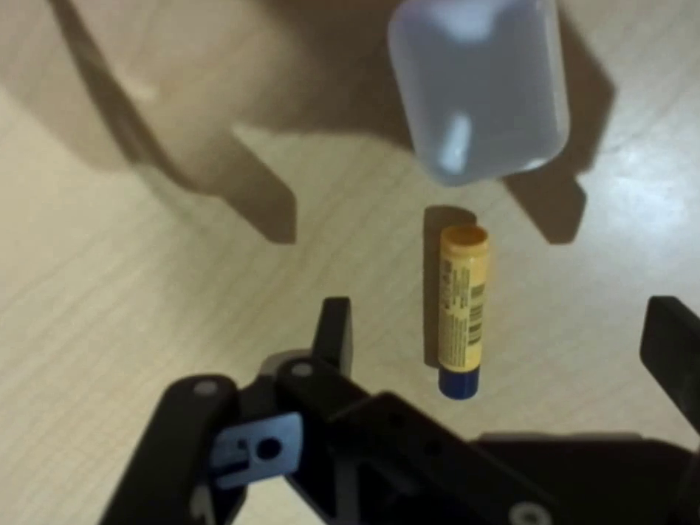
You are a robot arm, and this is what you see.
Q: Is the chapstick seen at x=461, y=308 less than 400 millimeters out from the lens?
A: yes
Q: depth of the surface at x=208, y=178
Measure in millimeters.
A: It's roughly 186 millimeters from the lens.
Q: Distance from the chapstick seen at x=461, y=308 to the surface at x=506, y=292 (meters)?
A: Roughly 0.025 meters in a straight line.
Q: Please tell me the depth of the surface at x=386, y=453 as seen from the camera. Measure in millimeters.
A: It's about 84 millimeters away.
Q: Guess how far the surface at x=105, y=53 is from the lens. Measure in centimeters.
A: 16.8 centimeters from the camera.
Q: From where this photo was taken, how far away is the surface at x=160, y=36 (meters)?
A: That's 0.164 meters.
